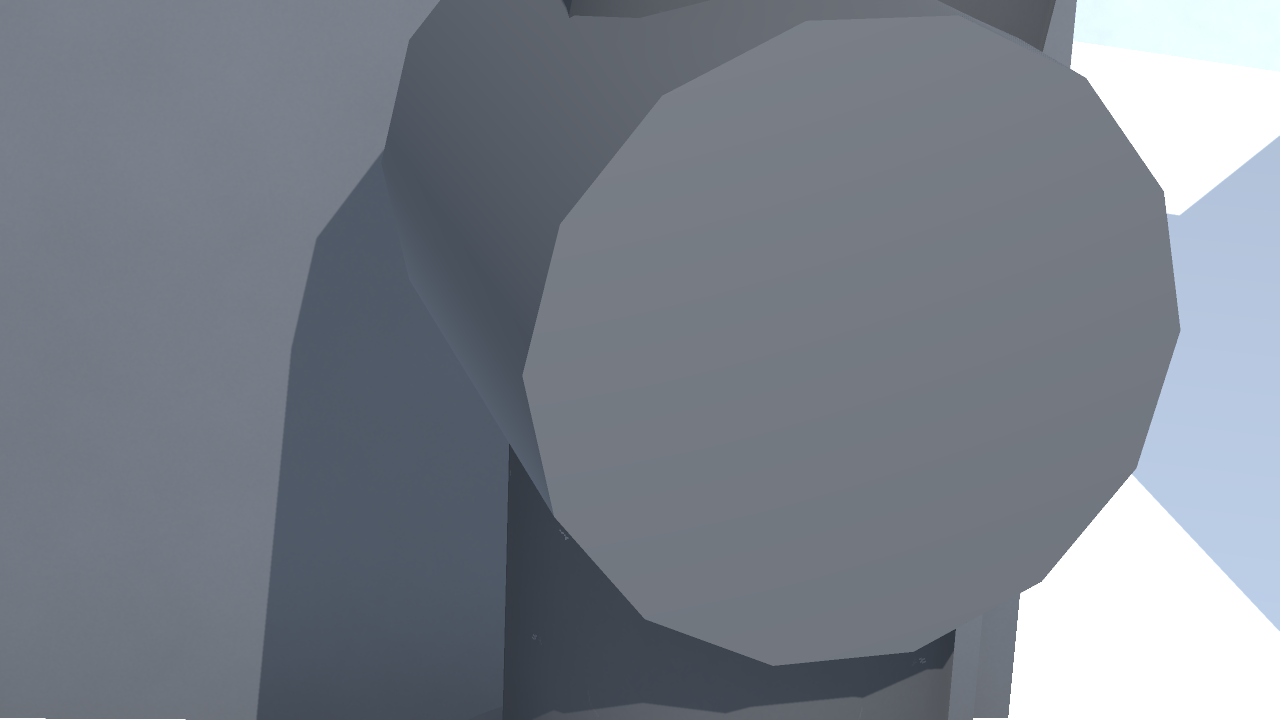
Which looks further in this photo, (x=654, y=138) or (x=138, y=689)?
(x=138, y=689)

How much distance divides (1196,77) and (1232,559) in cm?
51.8

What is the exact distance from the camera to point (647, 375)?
1.241ft

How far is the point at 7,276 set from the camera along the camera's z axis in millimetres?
543

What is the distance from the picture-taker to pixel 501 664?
1.899 ft

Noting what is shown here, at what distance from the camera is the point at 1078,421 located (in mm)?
400

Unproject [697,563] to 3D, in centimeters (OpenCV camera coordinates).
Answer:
(0.8, 2.9, 39.1)

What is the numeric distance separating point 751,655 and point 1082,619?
26.2 cm

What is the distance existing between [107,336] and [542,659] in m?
0.155

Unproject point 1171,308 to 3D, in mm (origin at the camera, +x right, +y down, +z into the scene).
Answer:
(78, -8, 398)

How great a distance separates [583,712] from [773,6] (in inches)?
4.79

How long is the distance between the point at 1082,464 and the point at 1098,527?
0.983ft

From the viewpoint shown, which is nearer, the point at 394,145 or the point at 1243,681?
the point at 394,145

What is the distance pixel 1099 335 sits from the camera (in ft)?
1.299

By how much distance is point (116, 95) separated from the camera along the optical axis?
1.744ft

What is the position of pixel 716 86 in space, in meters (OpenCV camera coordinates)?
(0.010, -0.037, 0.366)

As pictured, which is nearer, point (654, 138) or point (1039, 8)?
point (654, 138)

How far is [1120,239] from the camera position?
0.391 m

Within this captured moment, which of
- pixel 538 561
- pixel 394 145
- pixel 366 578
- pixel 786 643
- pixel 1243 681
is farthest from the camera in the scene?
pixel 1243 681

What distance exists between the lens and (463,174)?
41.8cm

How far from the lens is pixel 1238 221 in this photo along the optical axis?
960 millimetres

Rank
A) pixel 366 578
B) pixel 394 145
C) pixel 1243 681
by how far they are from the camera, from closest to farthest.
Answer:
pixel 394 145 < pixel 366 578 < pixel 1243 681

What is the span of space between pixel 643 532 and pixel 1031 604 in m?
0.282
